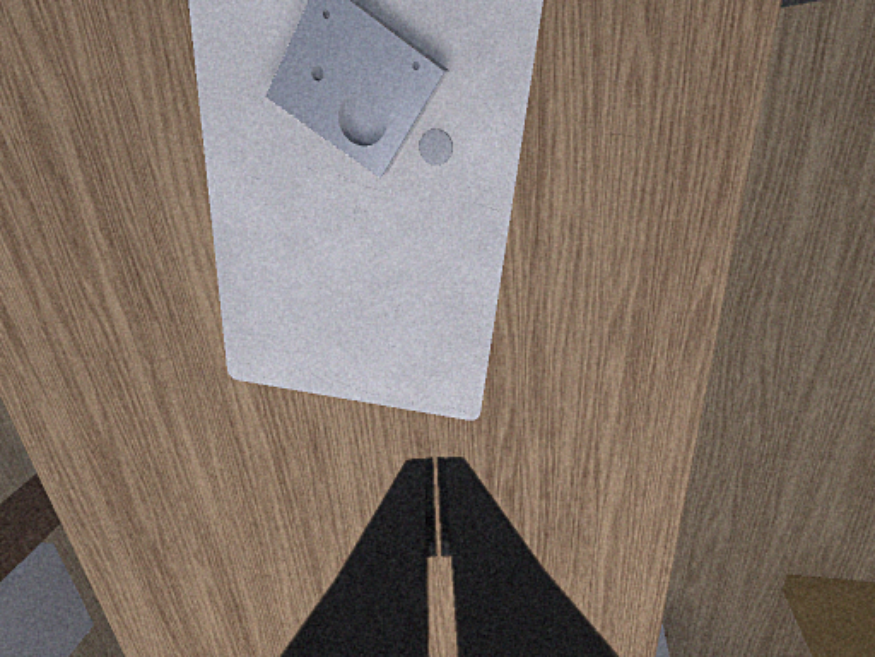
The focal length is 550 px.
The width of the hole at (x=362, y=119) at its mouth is 3 centimetres.
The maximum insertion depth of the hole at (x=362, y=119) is 1 centimetre.
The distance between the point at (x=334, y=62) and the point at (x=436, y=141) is 8 centimetres.
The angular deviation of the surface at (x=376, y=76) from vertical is 90 degrees.
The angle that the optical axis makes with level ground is 62 degrees.
